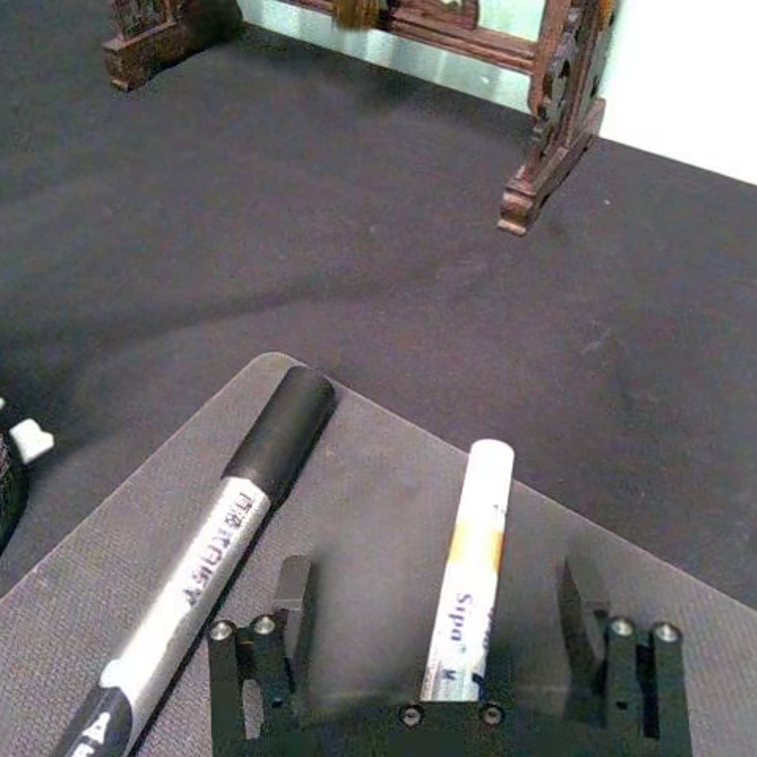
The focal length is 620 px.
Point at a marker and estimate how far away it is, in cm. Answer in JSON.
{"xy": [261, 473], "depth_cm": 18.8}
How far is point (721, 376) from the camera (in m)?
0.231
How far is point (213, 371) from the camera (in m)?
0.232
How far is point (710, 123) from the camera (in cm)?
29.8
